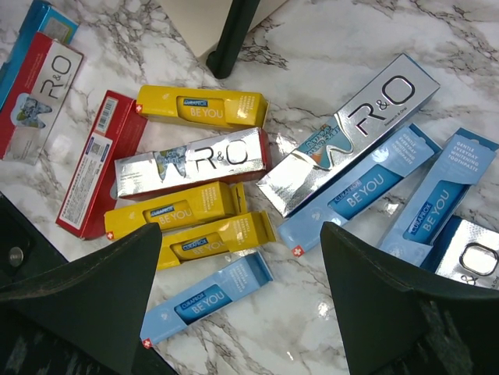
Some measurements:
1. In image coordinates, is the light blue cardboard toothpaste box located at x=409, y=148 located right or left of the red box located at x=118, y=128?
right
2. After a forward step of 400 millimetres, would the gripper's fingertips sit beyond the red box located at x=118, y=128?
yes
3. Is the gripper's fingertip position past the light blue cardboard toothpaste box located at x=409, y=148 after moving 300 millimetres forward?
yes
